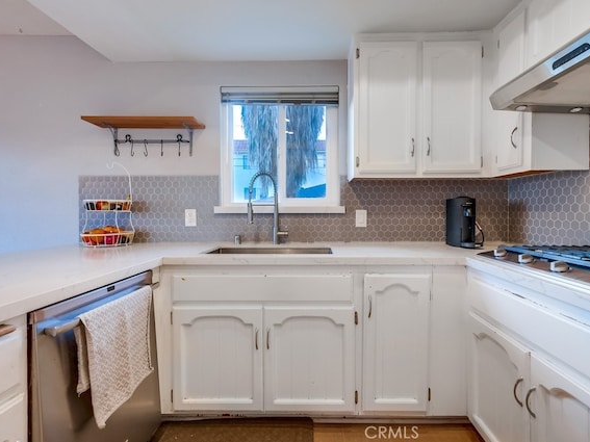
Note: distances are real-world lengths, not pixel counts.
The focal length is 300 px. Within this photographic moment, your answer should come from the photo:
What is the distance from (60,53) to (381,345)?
2.74m

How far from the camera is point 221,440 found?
147cm

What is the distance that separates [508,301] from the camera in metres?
1.12

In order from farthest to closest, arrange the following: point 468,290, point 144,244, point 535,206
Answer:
point 144,244 → point 535,206 → point 468,290

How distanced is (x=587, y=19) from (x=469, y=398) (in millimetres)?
1652

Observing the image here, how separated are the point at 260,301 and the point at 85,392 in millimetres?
721

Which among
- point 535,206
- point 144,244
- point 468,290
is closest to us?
point 468,290

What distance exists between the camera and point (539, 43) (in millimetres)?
1308

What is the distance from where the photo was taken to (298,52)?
193 centimetres

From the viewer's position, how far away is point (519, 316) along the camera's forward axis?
3.45ft

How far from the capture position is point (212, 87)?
2.08 metres

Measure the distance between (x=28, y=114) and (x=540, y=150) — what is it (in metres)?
3.10

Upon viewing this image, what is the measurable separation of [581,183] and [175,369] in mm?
2198

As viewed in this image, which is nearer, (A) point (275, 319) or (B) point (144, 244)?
(A) point (275, 319)

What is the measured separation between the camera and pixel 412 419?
153 cm

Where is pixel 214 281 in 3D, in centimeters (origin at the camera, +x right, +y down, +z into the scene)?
(-39, 30, 149)

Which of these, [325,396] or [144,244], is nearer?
[325,396]

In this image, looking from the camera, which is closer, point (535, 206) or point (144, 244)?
point (535, 206)

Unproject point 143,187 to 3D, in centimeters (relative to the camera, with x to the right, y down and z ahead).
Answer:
(-104, -23, 211)

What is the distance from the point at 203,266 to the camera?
59.1 inches

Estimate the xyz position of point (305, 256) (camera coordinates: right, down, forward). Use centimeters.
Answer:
(5, 17, 146)

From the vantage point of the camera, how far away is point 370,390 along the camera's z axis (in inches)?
58.5

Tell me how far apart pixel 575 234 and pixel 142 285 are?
2.09 meters
